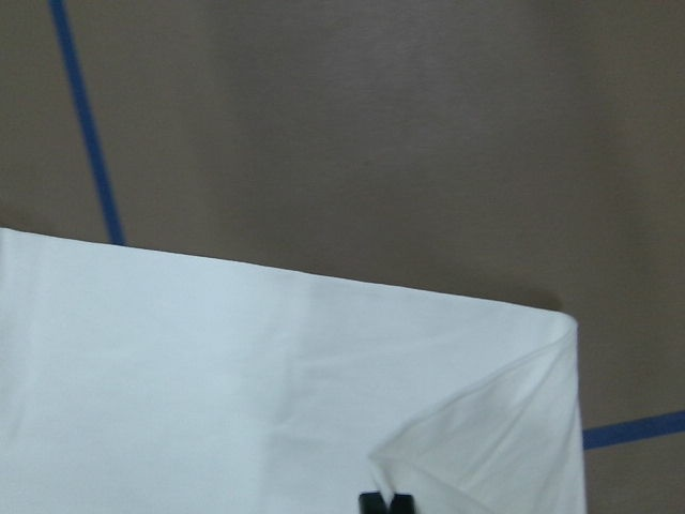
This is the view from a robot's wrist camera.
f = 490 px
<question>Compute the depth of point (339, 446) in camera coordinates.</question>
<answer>Approximately 0.272 m.</answer>
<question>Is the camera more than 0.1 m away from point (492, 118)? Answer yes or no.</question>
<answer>Yes.</answer>
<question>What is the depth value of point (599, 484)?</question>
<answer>Approximately 0.247 m.</answer>
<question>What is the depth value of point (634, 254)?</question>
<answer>Approximately 0.243 m.</answer>
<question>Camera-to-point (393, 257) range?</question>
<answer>Approximately 0.265 m.</answer>
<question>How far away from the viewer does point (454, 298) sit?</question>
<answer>Approximately 0.259 m.</answer>
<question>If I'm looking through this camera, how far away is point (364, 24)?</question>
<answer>Approximately 0.266 m.</answer>
